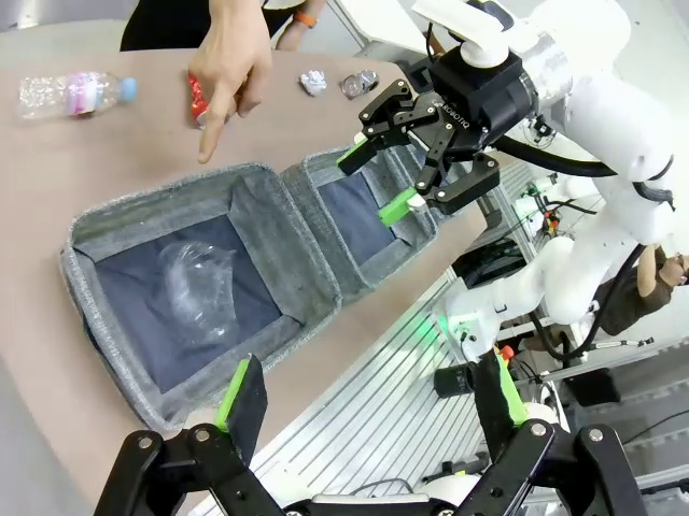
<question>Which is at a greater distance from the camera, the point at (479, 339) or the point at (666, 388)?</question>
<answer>point at (666, 388)</answer>
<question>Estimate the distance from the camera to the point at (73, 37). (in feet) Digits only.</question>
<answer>4.0</answer>
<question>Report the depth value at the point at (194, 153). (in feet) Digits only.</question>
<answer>1.7</answer>
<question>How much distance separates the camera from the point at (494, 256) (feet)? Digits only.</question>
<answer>8.1</answer>
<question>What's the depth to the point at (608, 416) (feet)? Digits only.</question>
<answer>9.7</answer>
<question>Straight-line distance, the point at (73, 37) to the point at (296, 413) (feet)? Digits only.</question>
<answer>6.0</answer>
